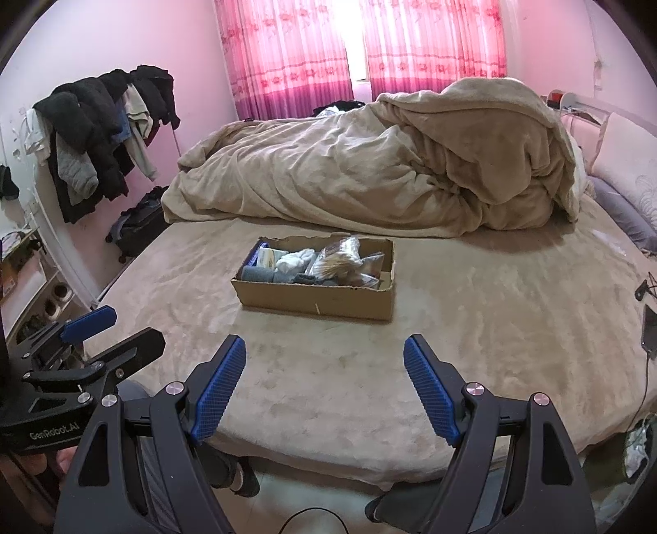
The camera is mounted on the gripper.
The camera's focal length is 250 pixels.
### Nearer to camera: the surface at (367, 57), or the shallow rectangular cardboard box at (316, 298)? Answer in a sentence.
Of the two, the surface at (367, 57) and the shallow rectangular cardboard box at (316, 298), the one nearest the camera is the shallow rectangular cardboard box at (316, 298).

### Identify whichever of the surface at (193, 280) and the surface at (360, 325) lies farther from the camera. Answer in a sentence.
Of the surface at (193, 280) and the surface at (360, 325), the one sitting further away is the surface at (193, 280).

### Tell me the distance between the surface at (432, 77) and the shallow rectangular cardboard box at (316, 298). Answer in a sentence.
Taking depth into account, the surface at (432, 77) and the shallow rectangular cardboard box at (316, 298) are 2788 mm apart.

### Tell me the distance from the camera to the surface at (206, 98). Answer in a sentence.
Along the camera's viewing axis, the surface at (206, 98) is 2028 mm out.

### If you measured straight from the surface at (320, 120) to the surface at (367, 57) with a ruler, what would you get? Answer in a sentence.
Measured in 3D, the distance from the surface at (320, 120) to the surface at (367, 57) is 2040 mm.

